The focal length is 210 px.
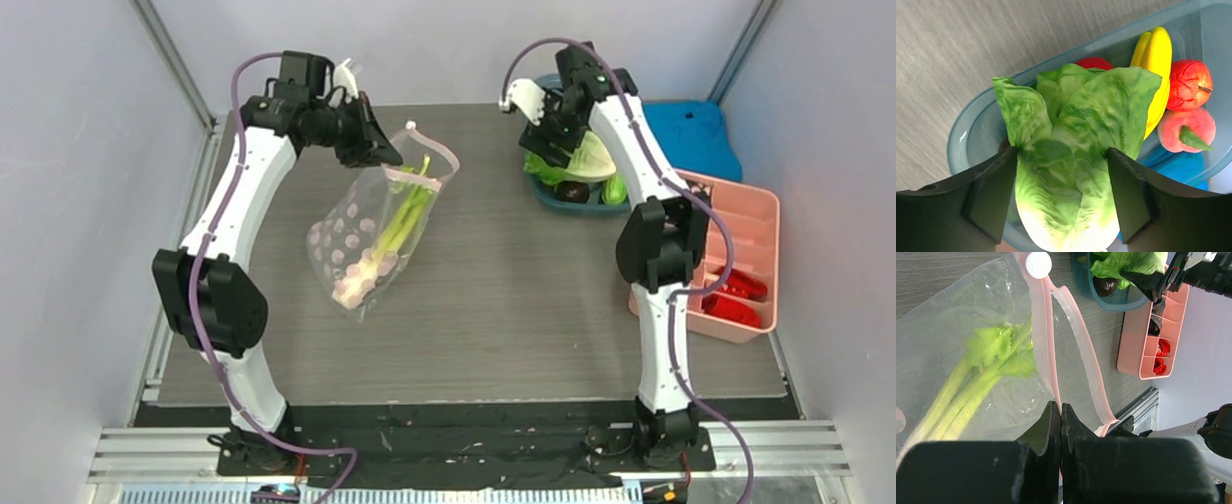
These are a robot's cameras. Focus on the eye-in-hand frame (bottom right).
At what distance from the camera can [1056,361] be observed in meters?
0.460

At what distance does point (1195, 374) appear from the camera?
748mm

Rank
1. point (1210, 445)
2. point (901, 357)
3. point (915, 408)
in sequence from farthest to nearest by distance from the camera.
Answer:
point (1210, 445) > point (915, 408) > point (901, 357)

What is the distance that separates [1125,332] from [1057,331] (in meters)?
0.246

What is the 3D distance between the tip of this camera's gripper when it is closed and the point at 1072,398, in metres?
0.374

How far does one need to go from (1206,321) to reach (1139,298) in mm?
305

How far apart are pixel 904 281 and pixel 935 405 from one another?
0.169m

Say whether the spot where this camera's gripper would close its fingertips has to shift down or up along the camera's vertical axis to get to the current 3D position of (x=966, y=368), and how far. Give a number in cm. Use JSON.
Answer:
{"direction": "up", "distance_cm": 3.4}

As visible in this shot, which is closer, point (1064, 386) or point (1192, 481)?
point (1192, 481)

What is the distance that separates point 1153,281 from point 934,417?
0.392m

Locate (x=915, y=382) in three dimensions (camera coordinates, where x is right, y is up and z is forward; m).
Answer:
(-0.209, -0.004, 0.286)

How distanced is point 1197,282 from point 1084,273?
190 mm

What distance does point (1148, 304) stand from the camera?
526mm

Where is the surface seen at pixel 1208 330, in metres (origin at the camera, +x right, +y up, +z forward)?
(0.470, 0.158, 0.667)

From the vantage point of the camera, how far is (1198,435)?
0.419 metres

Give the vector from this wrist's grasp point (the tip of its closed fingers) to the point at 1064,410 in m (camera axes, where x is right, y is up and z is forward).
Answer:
(0.004, 0.000, -0.031)

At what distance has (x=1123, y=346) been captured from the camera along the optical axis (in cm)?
59.5

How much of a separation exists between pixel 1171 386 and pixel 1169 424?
181 mm

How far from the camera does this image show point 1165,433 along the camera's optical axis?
530 millimetres

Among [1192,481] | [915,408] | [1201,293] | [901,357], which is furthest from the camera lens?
[1201,293]

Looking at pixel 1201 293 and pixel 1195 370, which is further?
pixel 1195 370

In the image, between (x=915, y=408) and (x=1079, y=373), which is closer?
(x=915, y=408)

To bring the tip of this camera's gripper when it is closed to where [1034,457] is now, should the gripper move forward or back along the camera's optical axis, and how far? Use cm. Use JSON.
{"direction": "back", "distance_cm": 10.8}

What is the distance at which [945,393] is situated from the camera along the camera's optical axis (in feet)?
1.012

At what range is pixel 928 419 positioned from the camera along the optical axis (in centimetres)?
30.1

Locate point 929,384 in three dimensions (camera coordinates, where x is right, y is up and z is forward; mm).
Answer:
(-196, -7, 297)

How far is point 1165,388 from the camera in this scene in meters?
0.854
